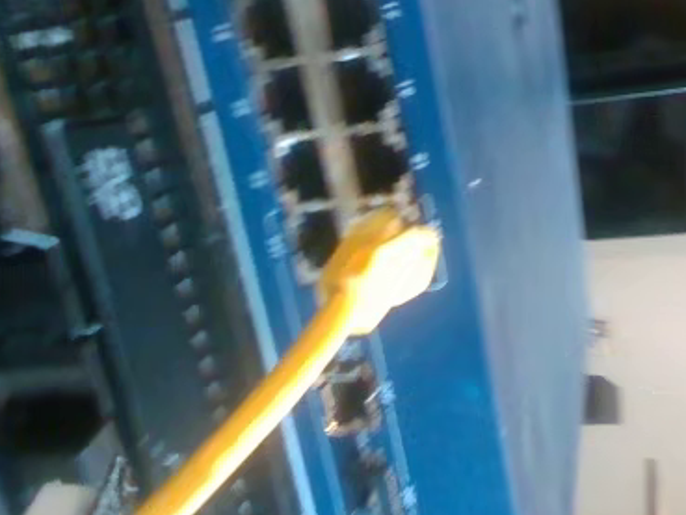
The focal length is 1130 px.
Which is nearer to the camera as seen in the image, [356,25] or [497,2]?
[356,25]

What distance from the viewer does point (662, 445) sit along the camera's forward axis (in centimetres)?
383.2

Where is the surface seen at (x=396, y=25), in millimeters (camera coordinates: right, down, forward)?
(9, -40, 196)

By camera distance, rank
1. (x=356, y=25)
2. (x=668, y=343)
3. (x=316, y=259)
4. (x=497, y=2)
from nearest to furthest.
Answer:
1. (x=356, y=25)
2. (x=316, y=259)
3. (x=497, y=2)
4. (x=668, y=343)

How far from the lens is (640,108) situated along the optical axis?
129.08 inches

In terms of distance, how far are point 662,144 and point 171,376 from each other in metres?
3.269

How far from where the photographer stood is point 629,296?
11.882 ft

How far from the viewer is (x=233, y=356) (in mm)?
220

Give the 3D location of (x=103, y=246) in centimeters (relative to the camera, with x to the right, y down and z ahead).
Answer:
(-4.4, -0.2, 21.5)

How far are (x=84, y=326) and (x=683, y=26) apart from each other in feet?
7.232

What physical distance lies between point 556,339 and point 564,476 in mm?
38

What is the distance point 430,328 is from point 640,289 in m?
3.514

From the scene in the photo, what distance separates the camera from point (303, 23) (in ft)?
0.654

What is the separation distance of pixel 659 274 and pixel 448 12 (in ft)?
11.499

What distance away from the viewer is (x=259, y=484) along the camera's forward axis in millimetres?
233

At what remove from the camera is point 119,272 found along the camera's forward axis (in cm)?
21.6

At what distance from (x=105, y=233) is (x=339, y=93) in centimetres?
5.1

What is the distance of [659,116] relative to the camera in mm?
3280

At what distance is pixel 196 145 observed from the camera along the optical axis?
205 millimetres

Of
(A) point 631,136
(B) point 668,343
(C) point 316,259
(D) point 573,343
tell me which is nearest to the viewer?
(C) point 316,259

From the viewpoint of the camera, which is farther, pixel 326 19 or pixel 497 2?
pixel 497 2

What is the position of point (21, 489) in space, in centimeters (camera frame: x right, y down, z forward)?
(-6.5, 4.7, 23.9)

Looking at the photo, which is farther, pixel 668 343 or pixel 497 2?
pixel 668 343
